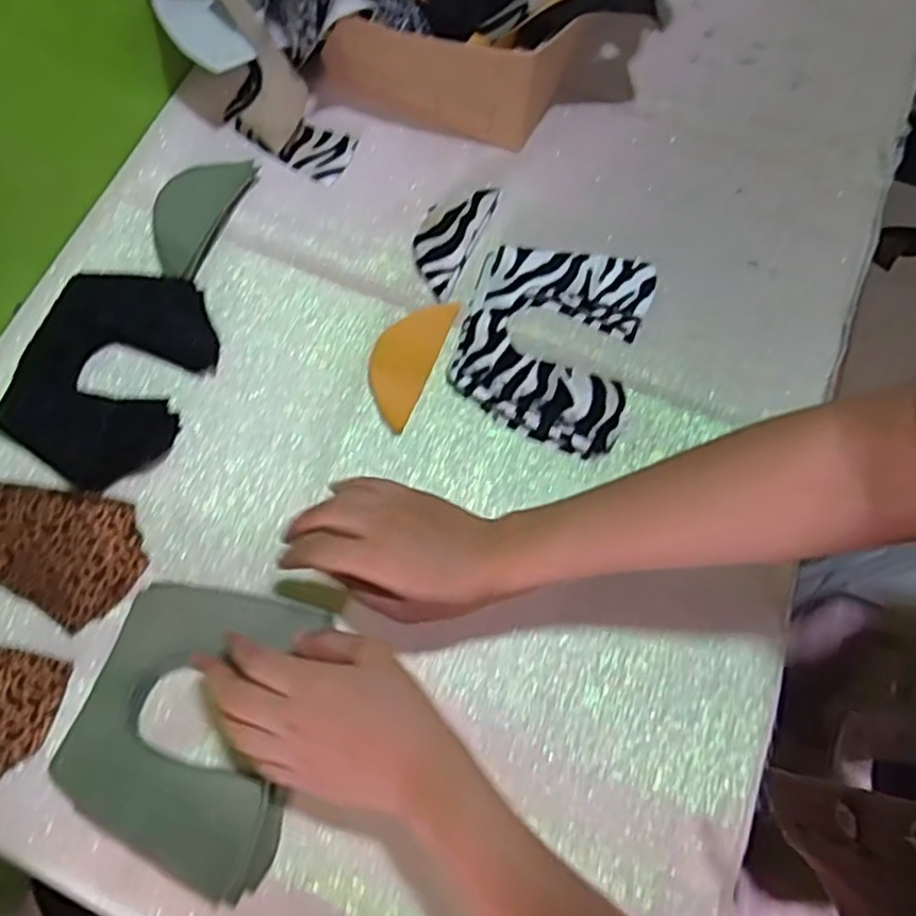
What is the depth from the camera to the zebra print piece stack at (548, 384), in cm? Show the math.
Edge pixels: (612, 257), (561, 452)
Real size parallel to the image plane ≈ 15.3 cm
Apparent size = √((612 - 561)² + (452 - 257)²) = 202 px
Focal length ≈ 740 px
Depth = focal length × real size / apparent size = 740 × 15.3 / 202 = 56.0 cm
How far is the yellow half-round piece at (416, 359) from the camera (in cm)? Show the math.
Edge pixels: (454, 303), (394, 434)
Real size parallel to the image plane ≈ 11.0 cm
Apparent size = √((454 - 394)² + (434 - 303)²) = 144 px
Depth = focal length × real size / apparent size = 740 × 11.0 / 144 = 56.5 cm
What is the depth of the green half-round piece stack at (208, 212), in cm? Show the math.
Edge pixels: (243, 161), (169, 278)
Real size parallel to the image plane ≈ 11.3 cm
Apparent size = √((243 - 169)² + (278 - 161)²) = 138 px
Depth = focal length × real size / apparent size = 740 × 11.3 / 138 = 60.6 cm
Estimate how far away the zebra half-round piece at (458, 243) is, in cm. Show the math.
Edge pixels: (490, 187), (433, 299)
Real size parallel to the image plane ≈ 10.2 cm
Apparent size = √((490 - 433)² + (299 - 187)²) = 126 px
Depth = focal length × real size / apparent size = 740 × 10.2 / 126 = 59.9 cm
